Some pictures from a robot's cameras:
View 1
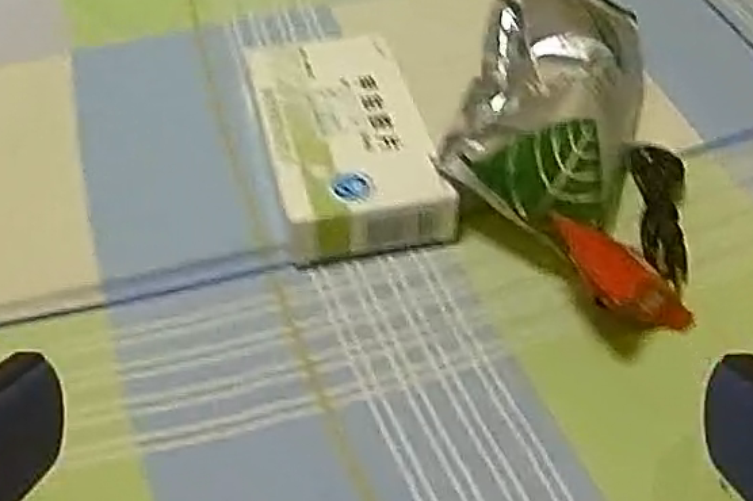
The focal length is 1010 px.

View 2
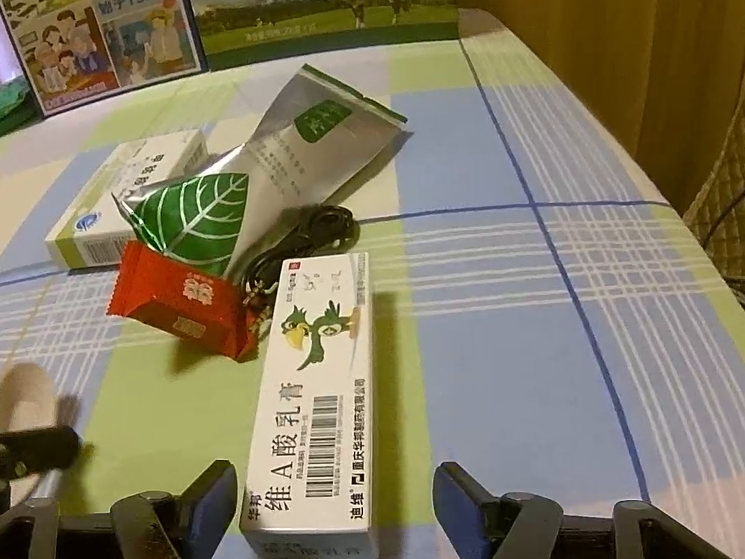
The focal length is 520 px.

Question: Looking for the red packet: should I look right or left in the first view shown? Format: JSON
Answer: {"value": "right"}

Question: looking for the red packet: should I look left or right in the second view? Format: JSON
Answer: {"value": "left"}

